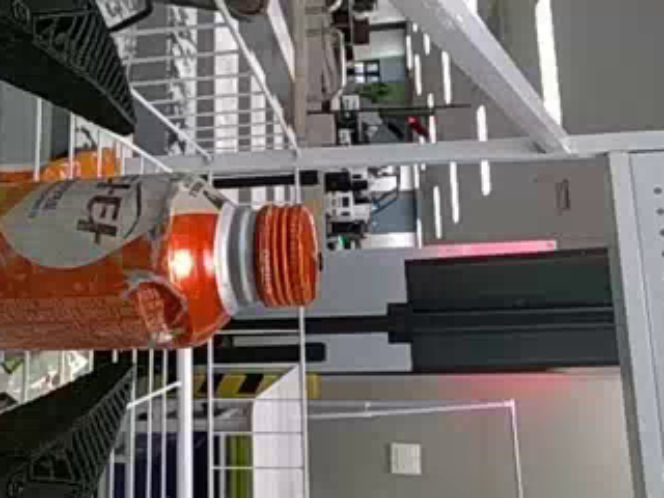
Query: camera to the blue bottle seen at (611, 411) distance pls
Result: There isn't a blue bottle in this view.
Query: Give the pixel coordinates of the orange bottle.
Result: (81, 270)
